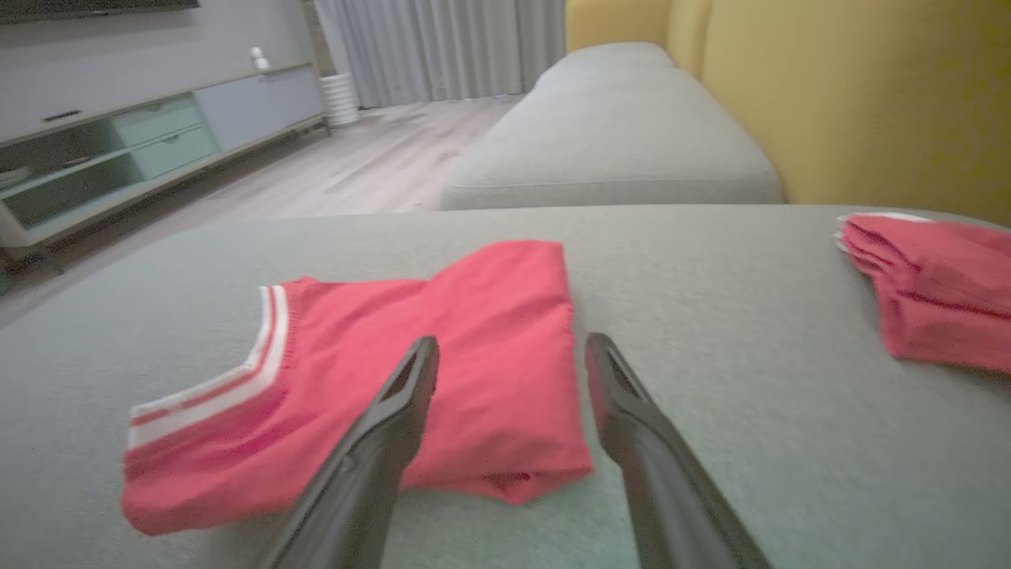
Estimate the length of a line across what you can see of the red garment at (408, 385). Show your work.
Real size ≈ 20.3 cm
Opposite edges: (131, 419), (574, 365)
Size in pixels = √((574 − 131)² + (419 − 365)²) = 446 px
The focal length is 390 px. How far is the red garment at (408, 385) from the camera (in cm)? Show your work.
Distance = focal length × real size / size in pixels = 390 × 20.3 / 446 = 17.8 cm
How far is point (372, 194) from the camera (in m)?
1.73
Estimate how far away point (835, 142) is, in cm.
48.6
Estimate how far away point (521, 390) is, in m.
0.18
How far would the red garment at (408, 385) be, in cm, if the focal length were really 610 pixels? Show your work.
Distance = focal length × real size / size in pixels = 610 × 20.3 / 446 = 27.8 cm
